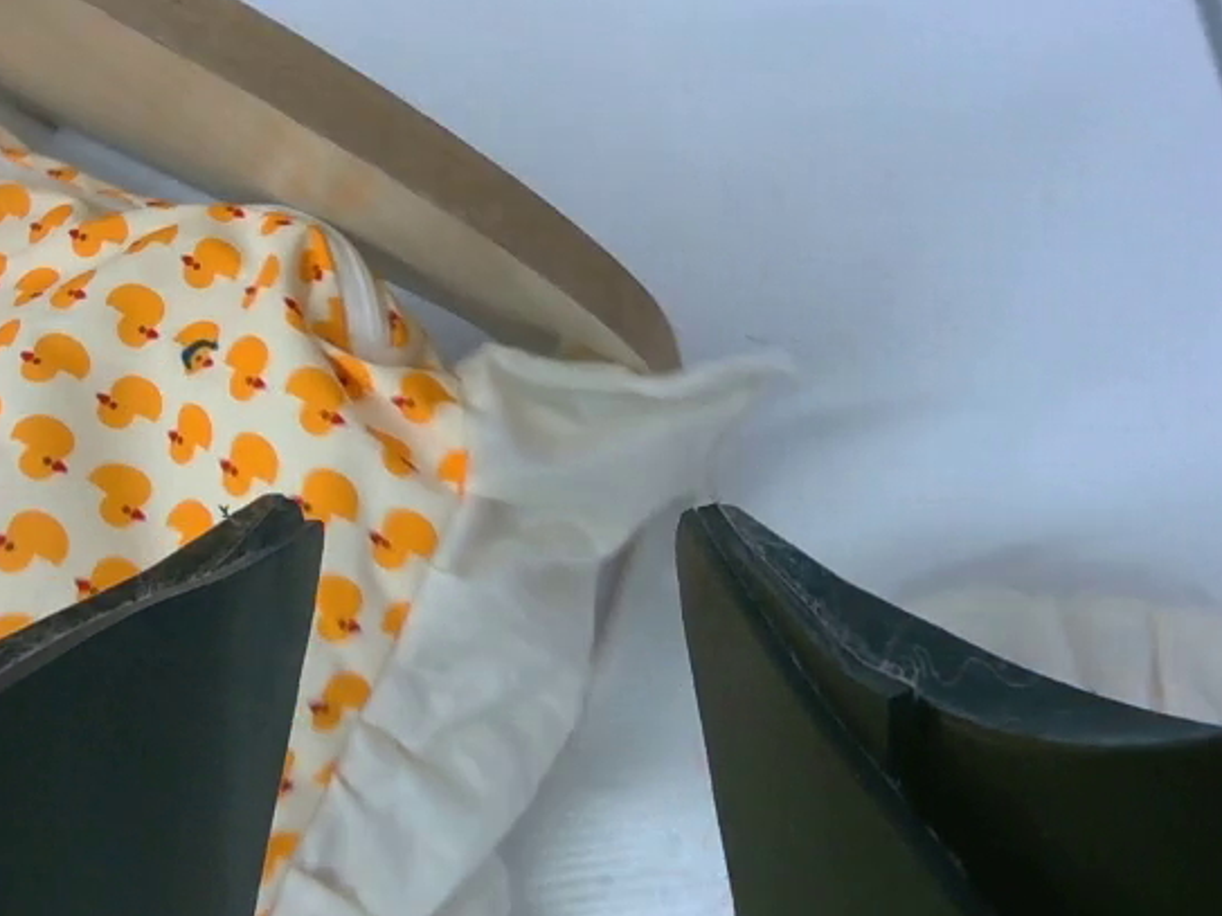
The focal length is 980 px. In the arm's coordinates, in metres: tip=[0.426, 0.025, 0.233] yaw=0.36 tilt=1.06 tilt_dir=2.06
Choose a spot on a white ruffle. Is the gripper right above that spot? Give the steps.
White ruffle: pixel (595, 435)
Where the gripper would land: (575, 531)
Gap right in the picture ≈ 0.006 m
Gap up in the picture ≈ 0.022 m
Picture right, in the arm's axes = (cos(yaw), sin(yaw)) = (cos(0.36), sin(0.36)) = (0.936, 0.352)
Picture up, in the arm's axes = (-sin(yaw), cos(yaw)) = (-0.352, 0.936)
Move = gap right * picture right + gap up * picture up = 0.006 * (0.936, 0.352) + 0.022 * (-0.352, 0.936) = (-0.002, 0.023) m
Target = tip + move = (0.426, 0.025) + (-0.002, 0.023) = (0.424, 0.048) m
Distance to move = sqrt((-0.002)^2 + 0.023^2) = 0.023 m
Lined up (within 0.02 m)? 0.023 >= 0.02, so no
